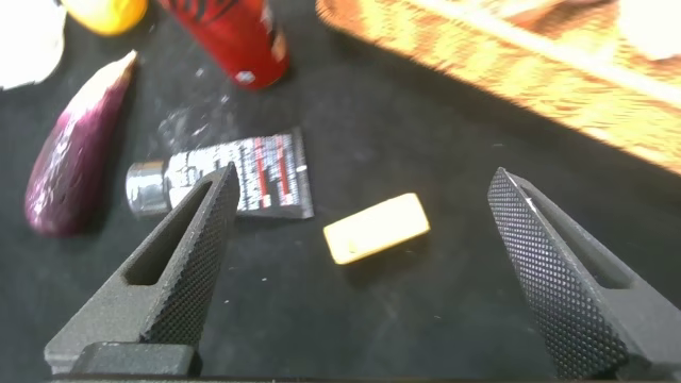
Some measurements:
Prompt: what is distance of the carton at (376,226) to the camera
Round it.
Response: 23 cm

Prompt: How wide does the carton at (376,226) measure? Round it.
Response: 3 cm

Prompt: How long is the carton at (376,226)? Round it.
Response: 7 cm

